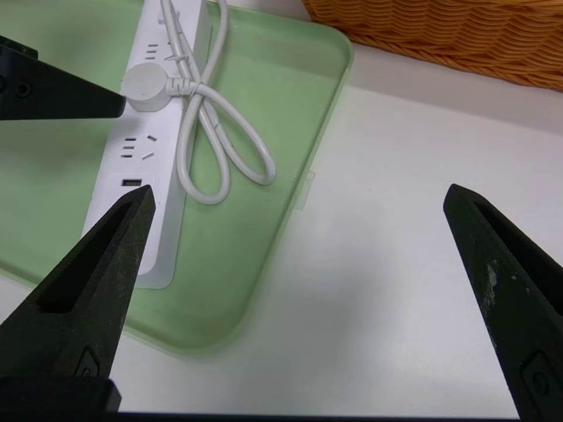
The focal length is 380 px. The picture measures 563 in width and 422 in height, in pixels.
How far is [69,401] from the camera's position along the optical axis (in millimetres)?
53

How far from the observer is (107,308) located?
82 mm

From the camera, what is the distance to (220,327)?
21.8cm

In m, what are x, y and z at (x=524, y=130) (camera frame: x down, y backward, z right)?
(-0.057, -0.273, 0.170)

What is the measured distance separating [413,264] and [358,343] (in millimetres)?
59

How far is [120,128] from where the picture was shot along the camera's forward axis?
0.807ft

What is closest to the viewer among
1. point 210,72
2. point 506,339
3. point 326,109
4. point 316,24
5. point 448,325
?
point 506,339

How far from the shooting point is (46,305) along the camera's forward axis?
7.3 centimetres

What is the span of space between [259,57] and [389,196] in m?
0.158

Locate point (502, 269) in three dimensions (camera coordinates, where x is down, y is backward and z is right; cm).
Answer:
(1.3, -8.8, 5.0)

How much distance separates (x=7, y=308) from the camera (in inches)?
9.00

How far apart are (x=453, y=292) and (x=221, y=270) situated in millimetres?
138

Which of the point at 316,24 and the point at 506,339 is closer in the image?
the point at 506,339

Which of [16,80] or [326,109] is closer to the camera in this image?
[16,80]

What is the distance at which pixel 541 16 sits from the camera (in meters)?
0.222

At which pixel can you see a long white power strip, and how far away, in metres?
[139, 147], 0.238 metres

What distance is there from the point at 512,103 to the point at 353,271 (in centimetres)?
17.8

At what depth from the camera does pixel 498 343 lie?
0.293ft
